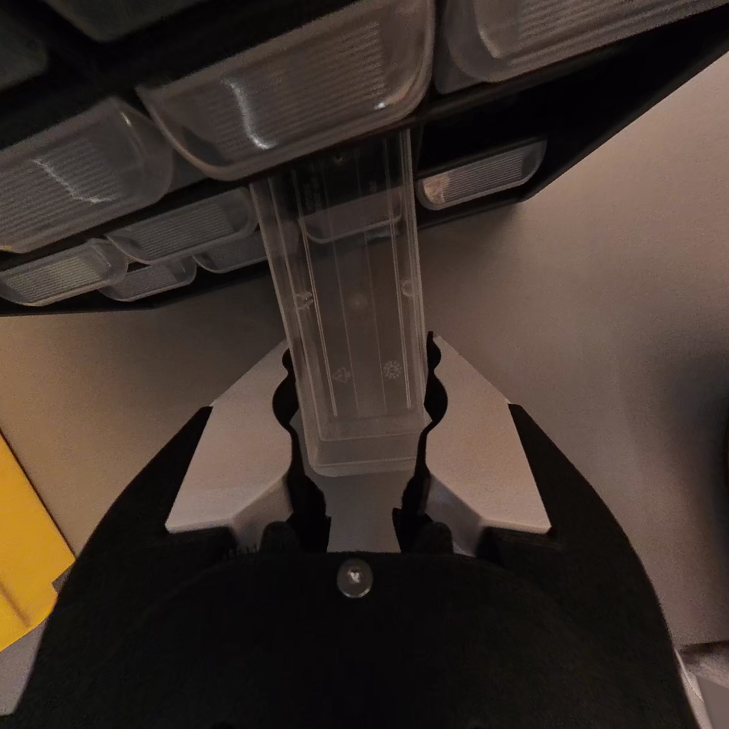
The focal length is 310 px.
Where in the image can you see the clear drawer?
(355, 355)

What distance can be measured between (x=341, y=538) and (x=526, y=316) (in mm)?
221

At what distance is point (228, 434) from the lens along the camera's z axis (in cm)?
8.2

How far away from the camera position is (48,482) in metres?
0.271

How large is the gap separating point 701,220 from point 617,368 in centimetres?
9.5

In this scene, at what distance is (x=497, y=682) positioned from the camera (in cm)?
4.0

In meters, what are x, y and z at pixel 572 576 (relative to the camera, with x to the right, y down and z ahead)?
(0.036, 0.037, 0.054)

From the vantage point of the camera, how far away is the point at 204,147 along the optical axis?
0.214 feet

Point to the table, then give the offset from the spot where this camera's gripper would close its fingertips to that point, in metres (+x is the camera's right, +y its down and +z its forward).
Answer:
(552, 315), offset (0.123, -0.018, 0.047)

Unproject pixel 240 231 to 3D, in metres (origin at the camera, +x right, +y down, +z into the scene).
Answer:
(-0.048, -0.051, 0.117)

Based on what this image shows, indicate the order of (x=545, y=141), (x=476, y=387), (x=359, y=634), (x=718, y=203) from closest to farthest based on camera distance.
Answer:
(x=359, y=634) → (x=476, y=387) → (x=545, y=141) → (x=718, y=203)

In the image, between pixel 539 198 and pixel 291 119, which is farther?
pixel 539 198

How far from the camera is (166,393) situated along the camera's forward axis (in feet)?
0.790

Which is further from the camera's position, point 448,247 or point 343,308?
point 448,247

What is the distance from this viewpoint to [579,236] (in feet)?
0.618

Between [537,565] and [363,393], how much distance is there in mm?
114

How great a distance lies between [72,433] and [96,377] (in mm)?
58

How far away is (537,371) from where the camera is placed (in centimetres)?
20.8

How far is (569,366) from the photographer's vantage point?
0.205 metres
